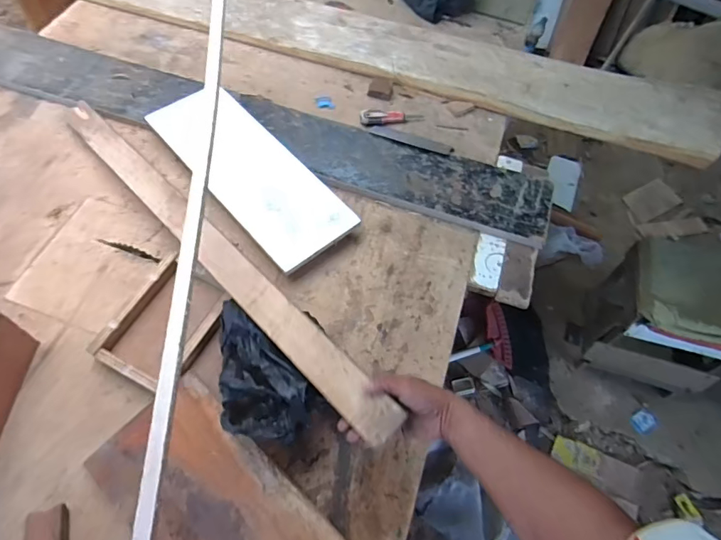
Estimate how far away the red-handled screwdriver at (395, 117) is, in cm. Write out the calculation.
Edge pixels: (359, 118), (423, 118)
Real size across the line of sight ≈ 15.3 cm
Size in the image = 423 - 359 = 64 px
Focal length ≈ 460 px
Distance = focal length · real size / size in the image = 460 · 15.3 / 64 = 110.0 cm
